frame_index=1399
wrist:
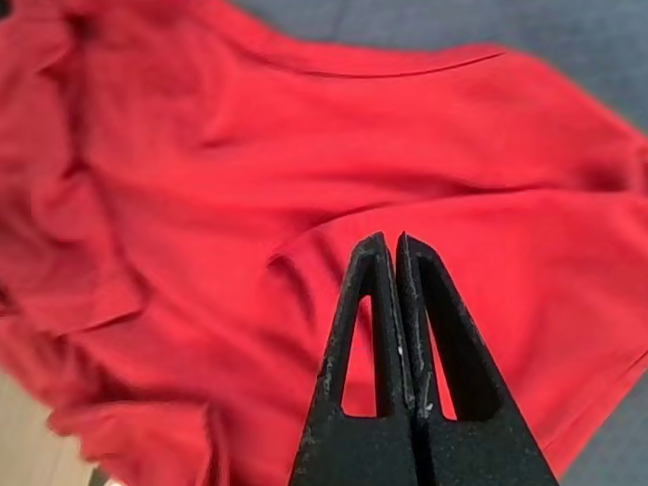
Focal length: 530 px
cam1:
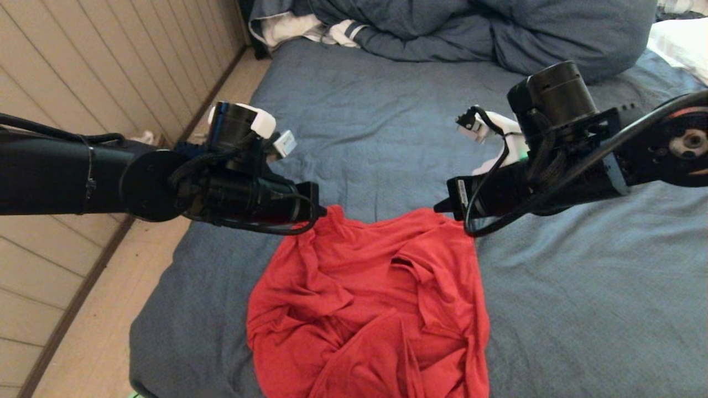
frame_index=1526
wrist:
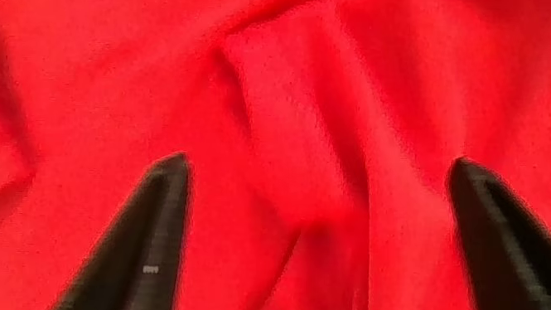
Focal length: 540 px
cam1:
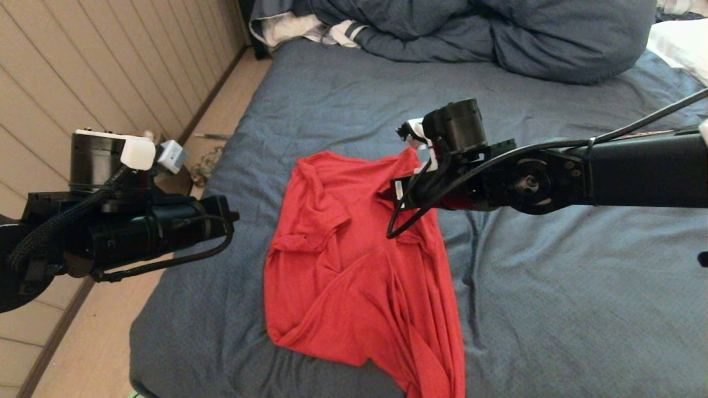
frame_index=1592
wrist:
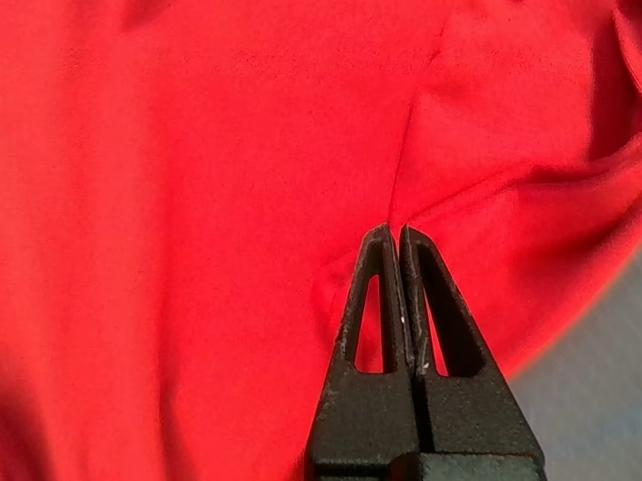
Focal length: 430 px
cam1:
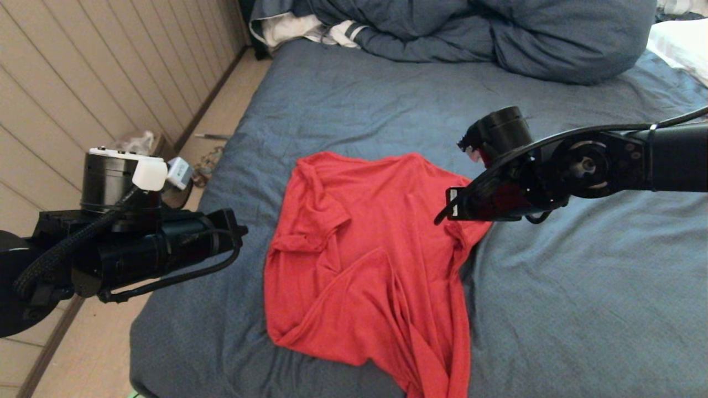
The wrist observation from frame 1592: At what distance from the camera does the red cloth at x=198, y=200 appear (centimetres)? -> 13.9
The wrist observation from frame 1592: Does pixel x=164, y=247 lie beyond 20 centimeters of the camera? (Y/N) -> N
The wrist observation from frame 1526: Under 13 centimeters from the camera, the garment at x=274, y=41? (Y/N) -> N
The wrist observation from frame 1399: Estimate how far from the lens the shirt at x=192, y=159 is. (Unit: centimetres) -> 25.3
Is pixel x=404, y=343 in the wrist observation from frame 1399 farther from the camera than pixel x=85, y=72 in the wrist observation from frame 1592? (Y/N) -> N
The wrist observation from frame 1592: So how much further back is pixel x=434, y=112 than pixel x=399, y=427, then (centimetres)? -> 5.7
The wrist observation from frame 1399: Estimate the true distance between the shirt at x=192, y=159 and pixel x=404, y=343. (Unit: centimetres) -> 18.5
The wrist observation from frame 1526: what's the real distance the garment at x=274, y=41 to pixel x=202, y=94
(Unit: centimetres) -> 3.0
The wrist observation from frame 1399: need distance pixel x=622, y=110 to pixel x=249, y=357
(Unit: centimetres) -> 19.6
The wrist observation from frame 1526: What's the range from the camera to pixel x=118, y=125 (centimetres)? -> 17.9
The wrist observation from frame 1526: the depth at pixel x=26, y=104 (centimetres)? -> 18.1
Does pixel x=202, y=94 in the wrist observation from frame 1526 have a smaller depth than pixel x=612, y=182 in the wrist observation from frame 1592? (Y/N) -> N
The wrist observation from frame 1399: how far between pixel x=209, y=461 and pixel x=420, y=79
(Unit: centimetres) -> 20.4
